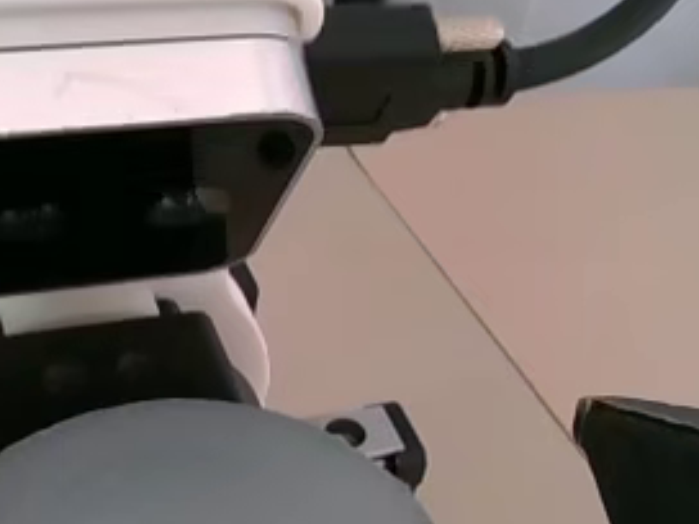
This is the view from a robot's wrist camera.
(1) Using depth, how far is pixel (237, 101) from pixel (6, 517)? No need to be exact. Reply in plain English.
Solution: Close to 5 centimeters.
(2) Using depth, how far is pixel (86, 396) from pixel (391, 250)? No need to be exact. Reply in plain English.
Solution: Close to 43 centimeters.
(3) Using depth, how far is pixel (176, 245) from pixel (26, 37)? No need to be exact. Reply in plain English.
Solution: Close to 3 centimeters.
